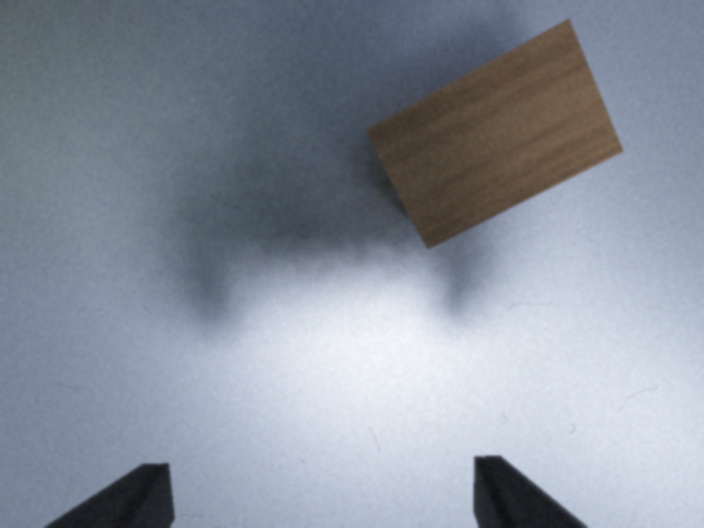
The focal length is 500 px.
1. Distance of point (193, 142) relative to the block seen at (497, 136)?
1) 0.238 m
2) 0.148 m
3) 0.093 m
3
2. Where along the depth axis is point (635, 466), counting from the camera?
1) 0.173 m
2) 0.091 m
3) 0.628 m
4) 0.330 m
1
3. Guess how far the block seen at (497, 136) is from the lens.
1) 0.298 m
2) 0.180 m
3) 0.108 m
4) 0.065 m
3
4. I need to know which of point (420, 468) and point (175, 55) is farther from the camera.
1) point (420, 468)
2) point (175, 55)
1
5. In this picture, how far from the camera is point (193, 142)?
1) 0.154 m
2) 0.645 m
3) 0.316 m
1
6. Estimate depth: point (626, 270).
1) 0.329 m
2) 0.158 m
2
